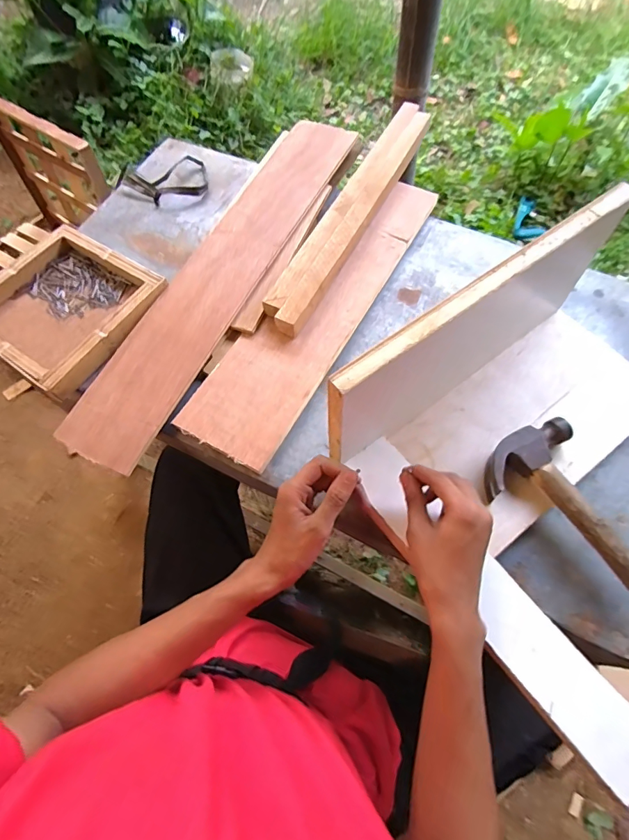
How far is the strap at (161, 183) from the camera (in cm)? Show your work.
Edges: (115, 188), (206, 172)
Actual size ≈ 16.6 cm
Size in pixels = sqrt((206 - 115)^2 + (188 - 172)^2) = 92 px
Focal length ≈ 420 px
Distance from the camera = focal length * actual size / size in pixels = 420 * 16.6 / 92 = 75.8 cm
